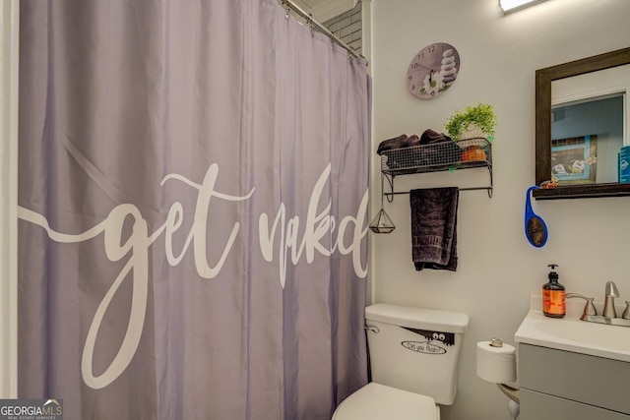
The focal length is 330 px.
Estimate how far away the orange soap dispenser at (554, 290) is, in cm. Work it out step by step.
Endpoints: (554, 263), (554, 318)
Actual size ≈ 22.0 cm
Size in the image = 318 − 263 = 55 px
Depth = focal length × actual size ÷ size in the image = 330 × 22.0 ÷ 55 = 132.0 cm
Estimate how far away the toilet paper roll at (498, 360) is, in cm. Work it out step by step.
Endpoints: (496, 341), (496, 383)
Actual size ≈ 15.8 cm
Size in the image = 383 − 341 = 42 px
Depth = focal length × actual size ÷ size in the image = 330 × 15.8 ÷ 42 = 124.1 cm
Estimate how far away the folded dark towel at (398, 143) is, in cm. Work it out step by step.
Endpoints: (377, 149), (420, 138)
Actual size ≈ 22.5 cm
Size in the image = √((420 − 377)² + (149 − 138)²) = 44 px
Depth = focal length × actual size ÷ size in the image = 330 × 22.5 ÷ 44 = 168.8 cm
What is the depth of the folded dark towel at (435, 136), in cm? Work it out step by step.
Endpoints: (419, 142), (451, 138)
Actual size ≈ 15.1 cm
Size in the image = √((451 − 419)² + (142 − 138)²) = 32 px
Depth = focal length × actual size ÷ size in the image = 330 × 15.1 ÷ 32 = 155.7 cm
